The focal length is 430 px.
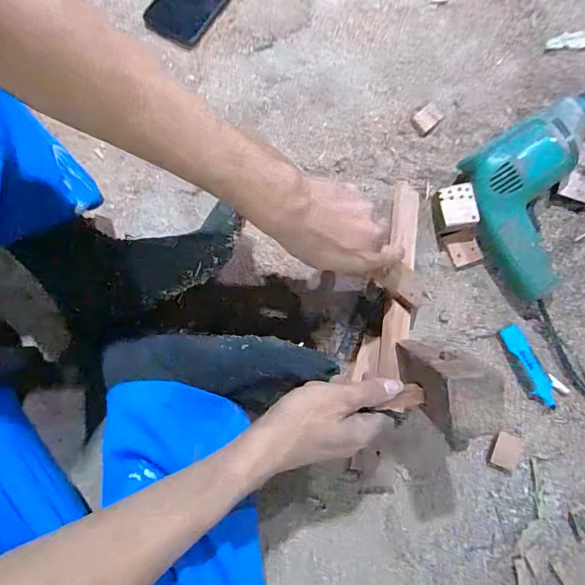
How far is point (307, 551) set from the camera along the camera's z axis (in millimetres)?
465

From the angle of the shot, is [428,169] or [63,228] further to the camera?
[428,169]

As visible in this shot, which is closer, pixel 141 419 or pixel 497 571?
pixel 141 419

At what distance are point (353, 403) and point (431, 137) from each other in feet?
1.221

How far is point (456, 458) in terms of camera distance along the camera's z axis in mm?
485

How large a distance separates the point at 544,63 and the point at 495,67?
0.217 ft

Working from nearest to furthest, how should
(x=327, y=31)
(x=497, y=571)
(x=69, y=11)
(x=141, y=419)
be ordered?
1. (x=69, y=11)
2. (x=141, y=419)
3. (x=497, y=571)
4. (x=327, y=31)

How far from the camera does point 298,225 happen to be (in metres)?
0.345

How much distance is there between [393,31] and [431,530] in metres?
0.621

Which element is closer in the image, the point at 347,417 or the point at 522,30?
the point at 347,417

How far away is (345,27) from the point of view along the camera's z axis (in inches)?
22.79

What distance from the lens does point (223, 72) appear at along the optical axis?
55.4 cm

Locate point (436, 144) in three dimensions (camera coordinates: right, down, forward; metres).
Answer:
(0.182, -0.187, 0.545)

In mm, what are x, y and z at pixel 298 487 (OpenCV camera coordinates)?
(6, 214, 470)

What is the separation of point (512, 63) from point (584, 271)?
291 millimetres

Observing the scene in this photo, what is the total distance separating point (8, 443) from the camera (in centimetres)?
34.8

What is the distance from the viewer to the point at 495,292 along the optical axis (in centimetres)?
51.3

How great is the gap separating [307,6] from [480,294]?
0.447 m

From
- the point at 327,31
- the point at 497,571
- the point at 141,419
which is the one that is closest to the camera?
the point at 141,419

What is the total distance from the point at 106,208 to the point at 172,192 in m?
0.083

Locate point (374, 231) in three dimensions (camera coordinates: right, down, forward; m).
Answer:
(0.071, -0.053, 0.373)

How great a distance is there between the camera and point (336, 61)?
0.567 meters

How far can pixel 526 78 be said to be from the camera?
56.8 centimetres
